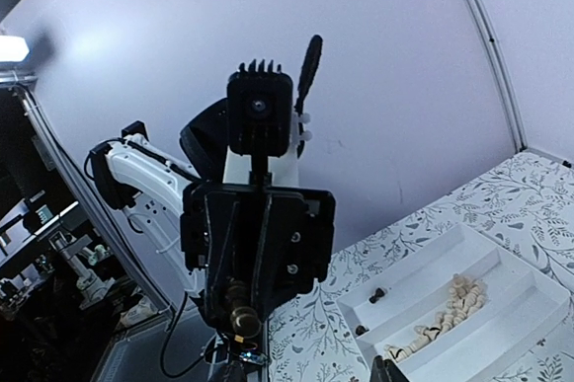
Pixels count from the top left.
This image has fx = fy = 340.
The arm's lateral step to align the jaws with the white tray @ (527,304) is 0.306 m to the right.
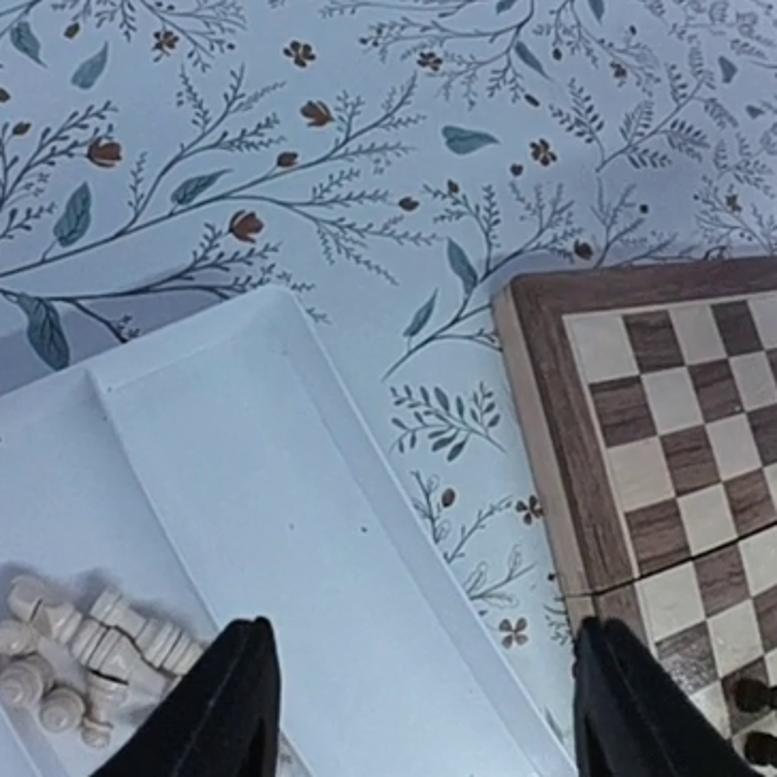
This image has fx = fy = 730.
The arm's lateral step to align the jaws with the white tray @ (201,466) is 0.086 m to the left.
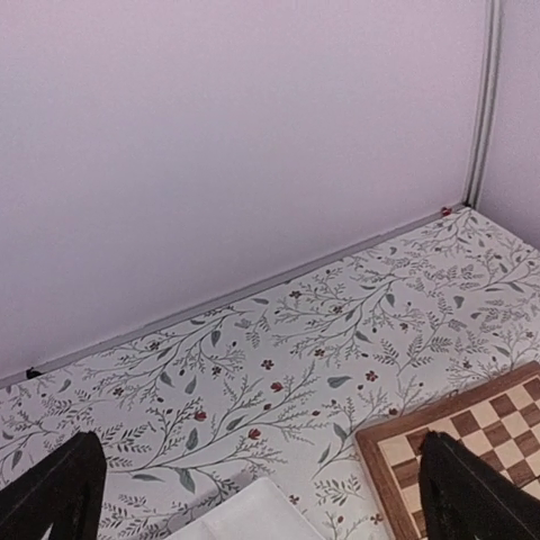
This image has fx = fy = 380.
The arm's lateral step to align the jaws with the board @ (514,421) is 0.306 m to the right.
